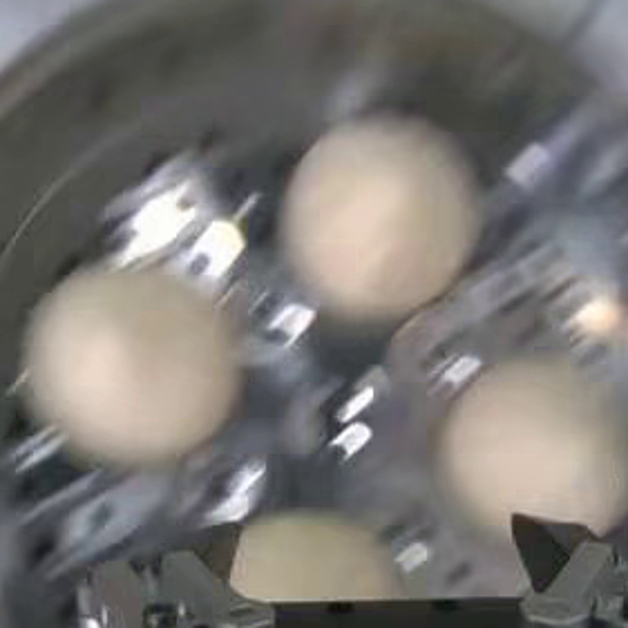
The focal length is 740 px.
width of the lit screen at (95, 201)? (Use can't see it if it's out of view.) can't see it
